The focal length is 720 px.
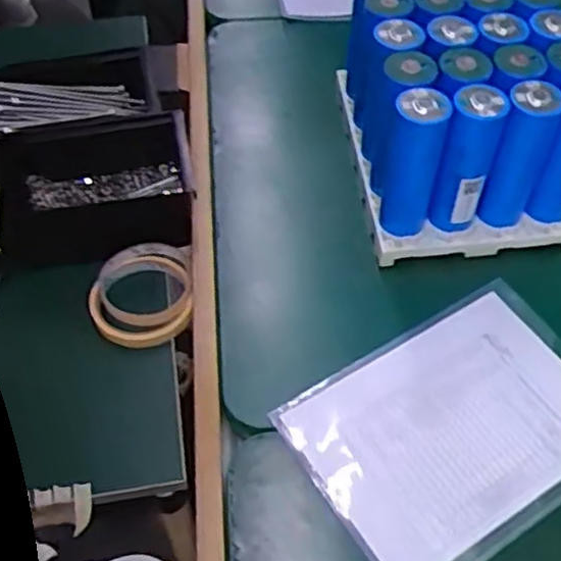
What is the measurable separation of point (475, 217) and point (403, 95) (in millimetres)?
138

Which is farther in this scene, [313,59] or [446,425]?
[313,59]

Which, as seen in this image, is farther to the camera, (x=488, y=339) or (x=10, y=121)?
(x=10, y=121)

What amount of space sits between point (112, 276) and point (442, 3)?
1.201ft

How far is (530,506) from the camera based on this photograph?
0.48 meters

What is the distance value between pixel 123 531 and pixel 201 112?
0.41 meters

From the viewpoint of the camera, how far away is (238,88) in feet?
2.49

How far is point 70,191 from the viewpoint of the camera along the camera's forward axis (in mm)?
709

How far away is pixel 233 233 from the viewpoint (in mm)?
646

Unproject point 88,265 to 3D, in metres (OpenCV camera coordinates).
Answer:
(-0.177, -0.014, 0.674)

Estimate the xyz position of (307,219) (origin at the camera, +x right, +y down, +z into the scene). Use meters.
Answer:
(0.025, -0.055, 0.658)

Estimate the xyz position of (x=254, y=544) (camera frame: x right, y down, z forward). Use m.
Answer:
(-0.017, 0.175, 0.476)

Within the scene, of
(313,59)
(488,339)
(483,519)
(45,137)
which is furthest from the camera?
(313,59)

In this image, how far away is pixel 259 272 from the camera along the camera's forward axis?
0.63 meters

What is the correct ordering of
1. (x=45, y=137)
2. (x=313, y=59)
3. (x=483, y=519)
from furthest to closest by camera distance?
(x=313, y=59), (x=45, y=137), (x=483, y=519)

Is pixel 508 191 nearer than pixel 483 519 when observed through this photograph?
No

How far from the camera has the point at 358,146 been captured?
2.201 ft

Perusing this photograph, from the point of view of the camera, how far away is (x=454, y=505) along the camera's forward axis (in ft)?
1.60

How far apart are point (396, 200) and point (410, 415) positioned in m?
0.18

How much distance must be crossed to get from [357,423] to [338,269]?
0.16 meters

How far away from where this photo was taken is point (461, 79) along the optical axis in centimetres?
53.6

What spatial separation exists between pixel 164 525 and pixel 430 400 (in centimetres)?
23.5

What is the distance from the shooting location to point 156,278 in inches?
26.00
